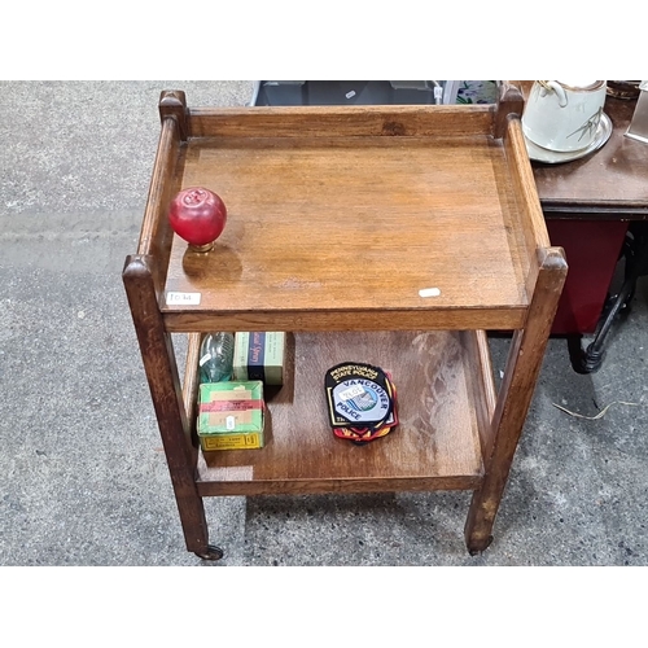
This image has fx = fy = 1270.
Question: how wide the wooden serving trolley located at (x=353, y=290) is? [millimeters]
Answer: about 703 mm

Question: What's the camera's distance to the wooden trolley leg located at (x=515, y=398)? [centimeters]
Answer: about 195.3 cm

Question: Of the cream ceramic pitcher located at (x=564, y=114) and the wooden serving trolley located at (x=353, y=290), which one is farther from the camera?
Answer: the cream ceramic pitcher

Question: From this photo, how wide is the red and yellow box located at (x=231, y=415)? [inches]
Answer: about 4.6 in

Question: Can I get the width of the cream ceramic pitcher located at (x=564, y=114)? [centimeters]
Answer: about 15.4 cm

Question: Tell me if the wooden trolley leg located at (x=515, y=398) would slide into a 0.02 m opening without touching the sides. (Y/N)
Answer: N

